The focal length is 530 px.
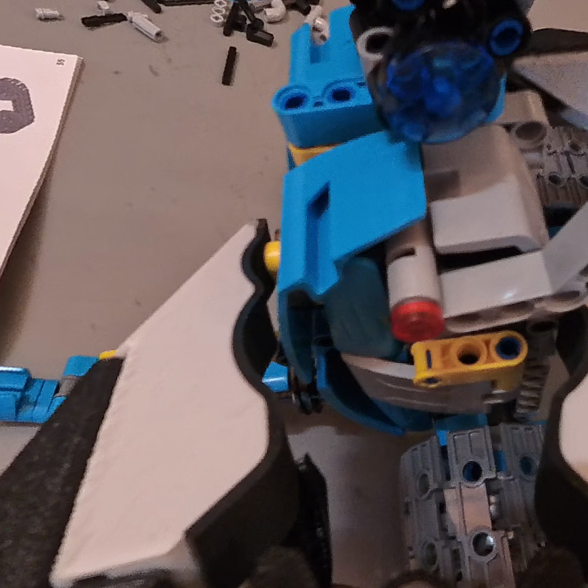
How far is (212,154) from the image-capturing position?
28.5 centimetres

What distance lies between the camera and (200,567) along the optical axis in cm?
6.9

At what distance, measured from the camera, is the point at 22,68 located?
29.7 centimetres

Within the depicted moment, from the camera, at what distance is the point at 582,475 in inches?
2.48

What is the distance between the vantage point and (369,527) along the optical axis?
0.20 m

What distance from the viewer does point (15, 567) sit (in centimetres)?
7.0
